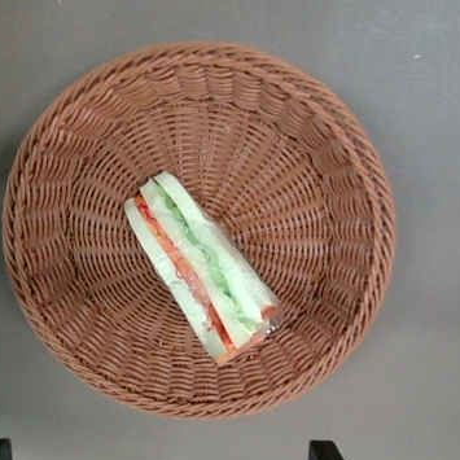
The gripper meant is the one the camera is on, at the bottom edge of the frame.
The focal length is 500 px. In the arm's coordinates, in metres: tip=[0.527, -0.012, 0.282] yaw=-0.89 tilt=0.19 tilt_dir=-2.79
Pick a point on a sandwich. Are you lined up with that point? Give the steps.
Sandwich: pixel (201, 268)
Spot straight below the gripper: (198, 270)
Gap right in the image ~ 0.002 m
Gap up in the image ~ 0.001 m
Image right, in the arm's axes = (cos(yaw), sin(yaw)) = (cos(-0.89), sin(-0.89)) = (0.629, -0.777)
Image up, in the arm's axes = (-sin(yaw), cos(yaw)) = (0.777, 0.629)
Move = gap right * image right + gap up * image up = 0.002 * (0.629, -0.777) + 0.001 * (0.777, 0.629) = (0.002, -0.001) m
Goal = tip + move = (0.527, -0.012) + (0.002, -0.001) = (0.529, -0.013) m
Length of the move = sqrt(0.002**2 + (-0.001)**2) = 0.002 m
Lined up (within 0.02 m)? 0.002 < 0.02, so yes
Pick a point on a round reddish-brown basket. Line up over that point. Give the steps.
Round reddish-brown basket: pixel (43, 228)
Spot straight below the gripper: (198, 270)
Gap right in the image ~ -0.128 m
Gap up in the image ~ 0.014 m
Image right, in the arm's axes = (cos(yaw), sin(yaw)) = (cos(-0.89), sin(-0.89)) = (0.629, -0.777)
Image up, in the arm's axes = (-sin(yaw), cos(yaw)) = (0.777, 0.629)
Move = gap right * image right + gap up * image up = -0.128 * (0.629, -0.777) + 0.014 * (0.777, 0.629) = (-0.070, 0.108) m
Goal = tip + move = (0.527, -0.012) + (-0.070, 0.108) = (0.457, 0.096) m
Length of the move = sqrt((-0.070)**2 + 0.108**2) = 0.129 m
Lined up to begin with (within 0.02 m)? 0.129 >= 0.02, so no
